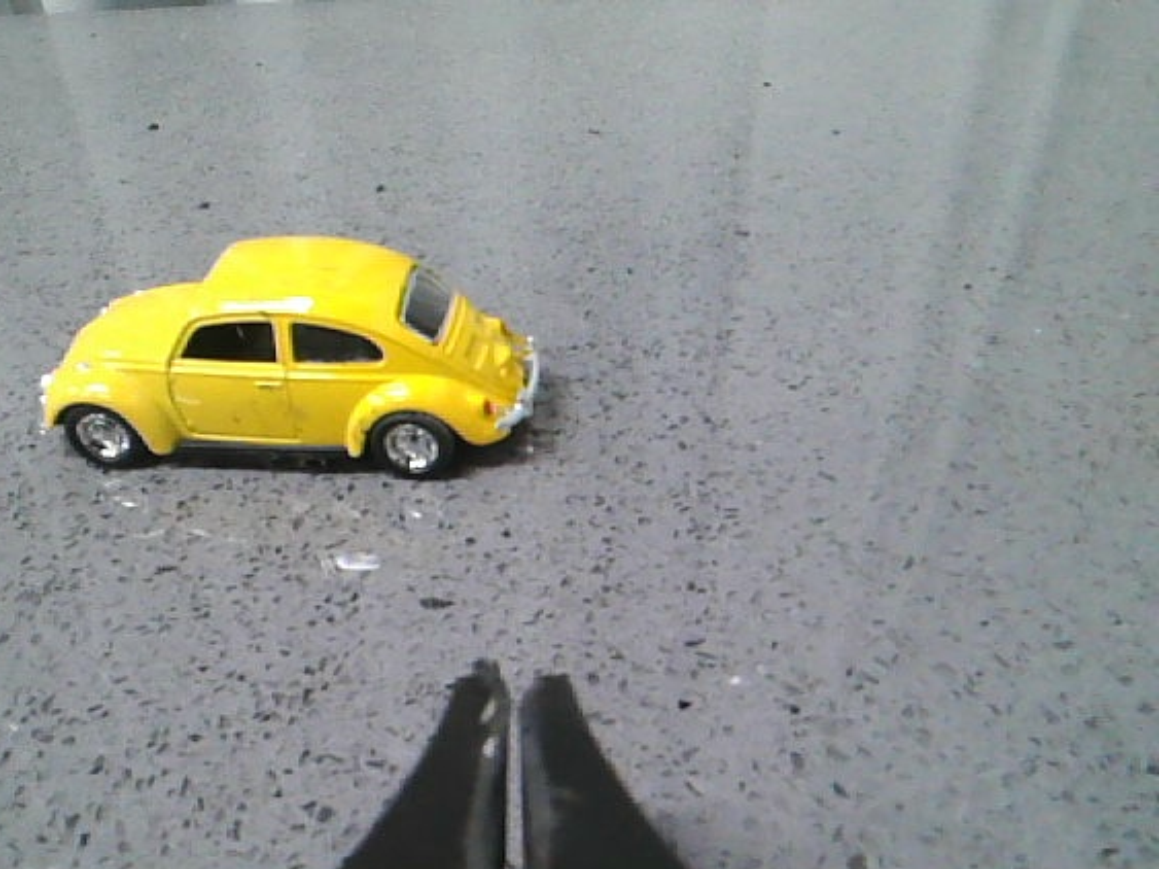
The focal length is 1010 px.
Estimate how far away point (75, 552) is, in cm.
20.6
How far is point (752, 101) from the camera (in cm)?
41.1
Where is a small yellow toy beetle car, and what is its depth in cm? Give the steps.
Pixel: (291, 355)
Endpoints: (68, 346), (537, 364)
Apparent size = √((537 − 68)² + (364 − 346)²) = 469 px
Actual size ≈ 10.6 cm
Depth = focal length × actual size ÷ apparent size = 1010 × 10.6 ÷ 469 = 22.8 cm
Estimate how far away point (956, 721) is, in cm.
16.4
